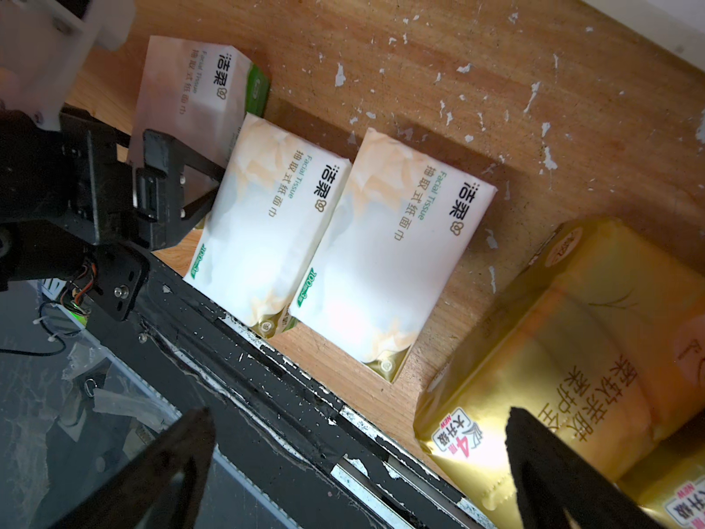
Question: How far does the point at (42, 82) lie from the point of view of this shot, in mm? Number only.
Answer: 165

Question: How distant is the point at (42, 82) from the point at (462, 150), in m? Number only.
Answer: 0.261

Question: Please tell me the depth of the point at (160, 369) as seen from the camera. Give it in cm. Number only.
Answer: 32.3

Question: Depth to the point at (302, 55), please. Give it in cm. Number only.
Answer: 26.5

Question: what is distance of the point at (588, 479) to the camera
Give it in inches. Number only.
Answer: 2.6

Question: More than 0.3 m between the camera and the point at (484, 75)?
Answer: no

